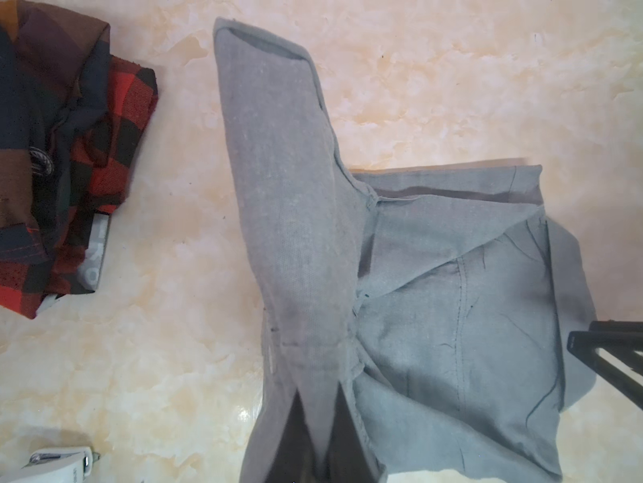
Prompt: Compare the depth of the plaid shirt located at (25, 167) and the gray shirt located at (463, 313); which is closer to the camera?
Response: The plaid shirt.

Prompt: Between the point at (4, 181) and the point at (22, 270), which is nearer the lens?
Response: The point at (4, 181).

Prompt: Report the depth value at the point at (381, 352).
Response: 251 millimeters.

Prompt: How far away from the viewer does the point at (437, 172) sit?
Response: 273 millimeters.

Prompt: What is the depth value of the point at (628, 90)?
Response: 292 millimeters.

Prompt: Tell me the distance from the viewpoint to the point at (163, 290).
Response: 267 millimeters.

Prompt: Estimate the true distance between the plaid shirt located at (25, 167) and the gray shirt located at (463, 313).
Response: 367 millimeters.

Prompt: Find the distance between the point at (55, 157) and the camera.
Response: 219 millimeters.

